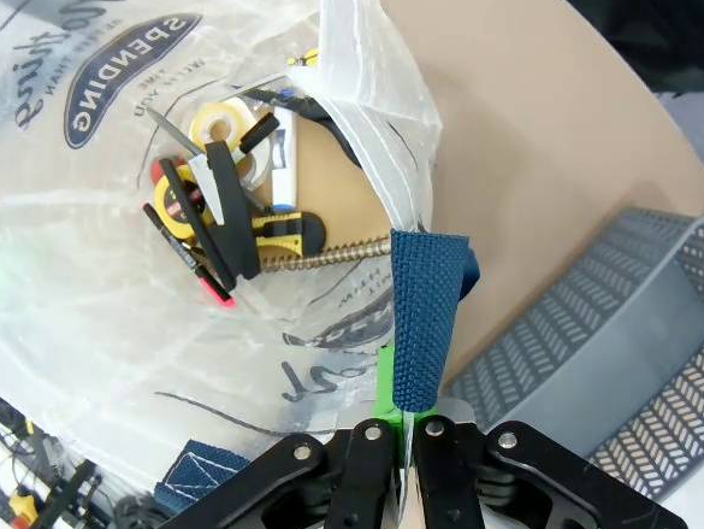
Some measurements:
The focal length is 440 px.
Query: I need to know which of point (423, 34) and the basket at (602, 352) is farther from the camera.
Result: The basket at (602, 352)
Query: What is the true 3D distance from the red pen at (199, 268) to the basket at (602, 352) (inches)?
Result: 16.4 inches
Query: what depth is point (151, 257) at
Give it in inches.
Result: 13.9 inches
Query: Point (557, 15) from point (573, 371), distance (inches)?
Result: 14.4 inches
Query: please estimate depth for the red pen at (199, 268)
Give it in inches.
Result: 14.3 inches
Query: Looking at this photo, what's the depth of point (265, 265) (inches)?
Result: 14.3 inches
